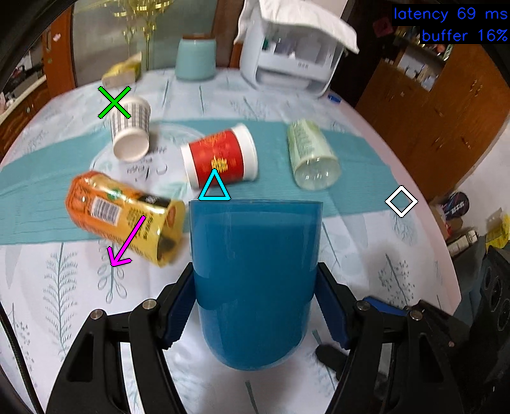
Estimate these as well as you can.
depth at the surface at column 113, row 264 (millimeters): 161
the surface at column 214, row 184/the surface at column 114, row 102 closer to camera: surface at column 214, row 184
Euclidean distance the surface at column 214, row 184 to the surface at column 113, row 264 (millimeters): 153
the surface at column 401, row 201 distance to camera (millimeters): 330
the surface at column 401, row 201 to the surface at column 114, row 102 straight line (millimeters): 676
